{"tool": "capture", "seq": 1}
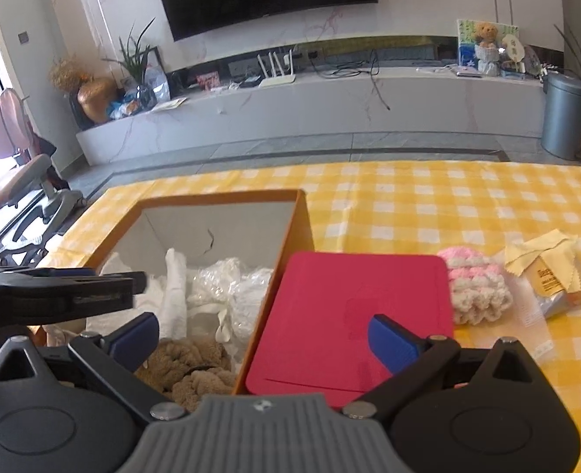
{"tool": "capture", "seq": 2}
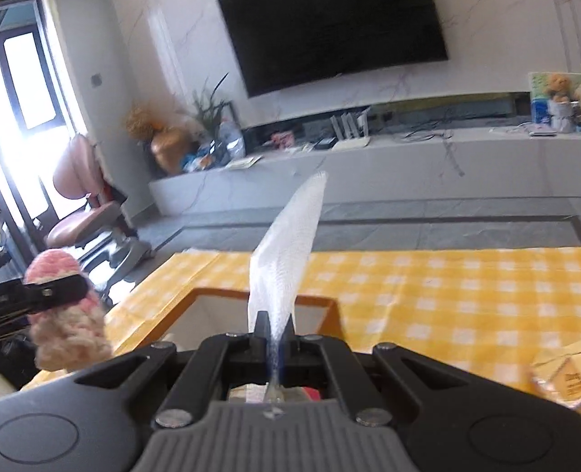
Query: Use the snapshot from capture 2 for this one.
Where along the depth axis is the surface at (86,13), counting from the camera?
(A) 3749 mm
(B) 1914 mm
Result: (B)
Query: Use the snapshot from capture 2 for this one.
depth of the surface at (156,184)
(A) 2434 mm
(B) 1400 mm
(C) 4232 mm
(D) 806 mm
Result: (A)
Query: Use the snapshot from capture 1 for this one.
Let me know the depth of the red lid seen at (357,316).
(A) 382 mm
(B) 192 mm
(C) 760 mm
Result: (B)
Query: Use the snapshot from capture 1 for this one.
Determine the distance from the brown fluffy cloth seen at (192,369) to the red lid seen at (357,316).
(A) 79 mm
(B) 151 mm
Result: (B)
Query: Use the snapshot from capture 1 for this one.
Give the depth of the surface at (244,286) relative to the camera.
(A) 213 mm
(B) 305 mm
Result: (B)
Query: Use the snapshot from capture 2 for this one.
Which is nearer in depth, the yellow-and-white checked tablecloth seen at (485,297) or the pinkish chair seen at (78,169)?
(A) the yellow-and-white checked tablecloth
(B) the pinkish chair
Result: (A)
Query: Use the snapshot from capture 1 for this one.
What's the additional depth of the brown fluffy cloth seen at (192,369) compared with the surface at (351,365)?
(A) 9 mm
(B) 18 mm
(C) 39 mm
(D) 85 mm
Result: (D)
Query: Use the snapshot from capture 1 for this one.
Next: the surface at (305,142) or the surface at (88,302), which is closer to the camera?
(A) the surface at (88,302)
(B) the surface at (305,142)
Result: (A)
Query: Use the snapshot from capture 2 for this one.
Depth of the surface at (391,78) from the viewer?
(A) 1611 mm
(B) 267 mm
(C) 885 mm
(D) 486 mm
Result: (A)
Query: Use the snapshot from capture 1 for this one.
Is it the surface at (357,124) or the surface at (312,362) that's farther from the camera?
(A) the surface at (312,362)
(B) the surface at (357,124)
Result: (B)
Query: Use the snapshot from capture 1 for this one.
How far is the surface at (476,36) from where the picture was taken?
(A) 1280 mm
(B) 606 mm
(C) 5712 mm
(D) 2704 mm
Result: (A)
